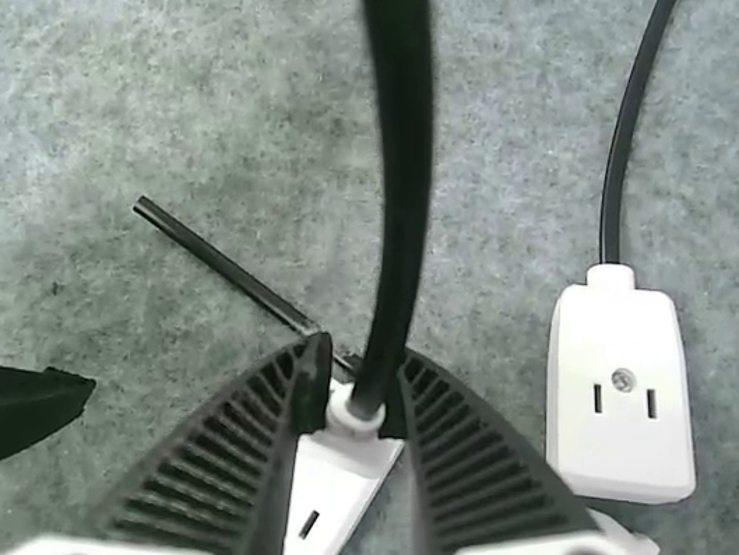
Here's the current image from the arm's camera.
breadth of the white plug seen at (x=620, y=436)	3.1 cm
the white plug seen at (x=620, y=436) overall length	5.7 cm
